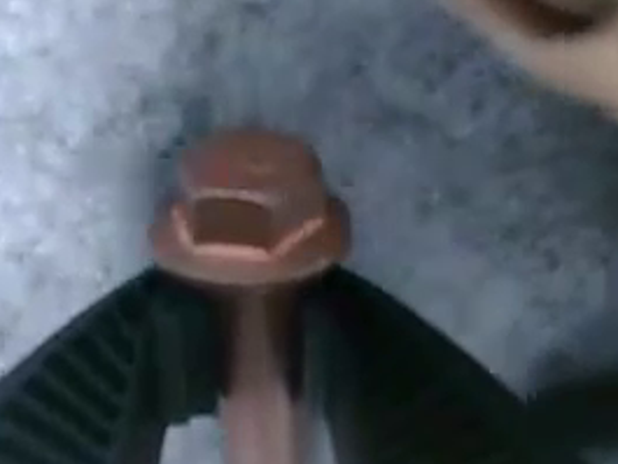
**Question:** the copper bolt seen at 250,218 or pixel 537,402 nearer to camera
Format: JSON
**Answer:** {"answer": "copper bolt seen at 250,218"}

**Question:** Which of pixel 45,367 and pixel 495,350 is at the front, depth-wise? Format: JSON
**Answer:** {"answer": "pixel 45,367"}

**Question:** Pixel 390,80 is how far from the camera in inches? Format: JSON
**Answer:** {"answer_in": 4.4}

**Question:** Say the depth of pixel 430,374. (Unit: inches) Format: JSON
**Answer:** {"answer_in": 4.2}

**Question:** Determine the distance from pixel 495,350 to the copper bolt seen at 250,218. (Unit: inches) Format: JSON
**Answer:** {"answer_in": 1.6}

